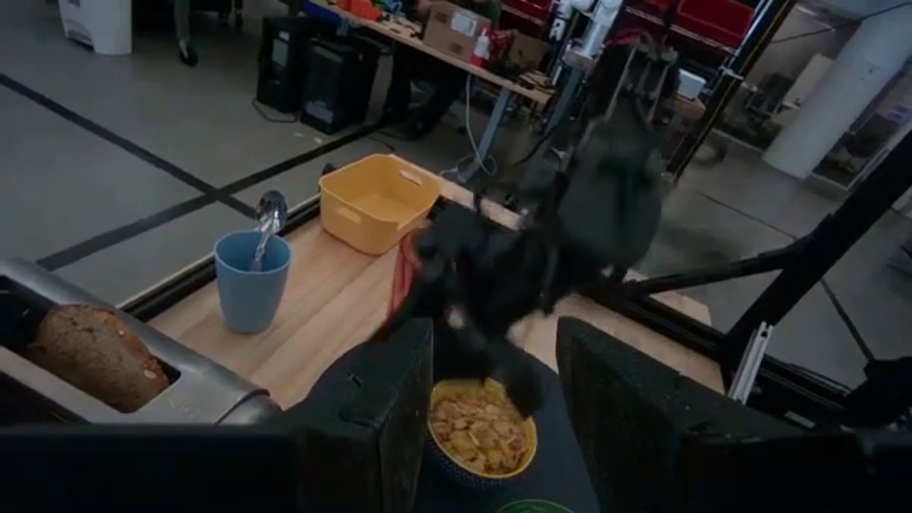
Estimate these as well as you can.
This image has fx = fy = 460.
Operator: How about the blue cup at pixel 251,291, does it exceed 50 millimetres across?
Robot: Yes
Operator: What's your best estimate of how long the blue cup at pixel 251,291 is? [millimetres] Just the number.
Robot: 116
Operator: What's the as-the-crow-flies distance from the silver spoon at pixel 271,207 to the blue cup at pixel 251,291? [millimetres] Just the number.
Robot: 95
